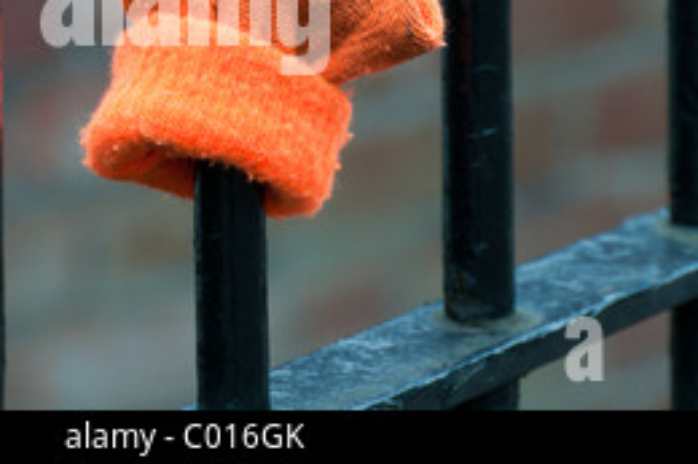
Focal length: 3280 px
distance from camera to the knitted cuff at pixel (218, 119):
89 cm
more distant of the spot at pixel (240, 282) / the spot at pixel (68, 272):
the spot at pixel (68, 272)
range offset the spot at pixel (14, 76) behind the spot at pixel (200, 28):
67 cm
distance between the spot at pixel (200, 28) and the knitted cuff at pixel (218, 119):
3 cm
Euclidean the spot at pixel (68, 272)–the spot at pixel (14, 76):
11 cm
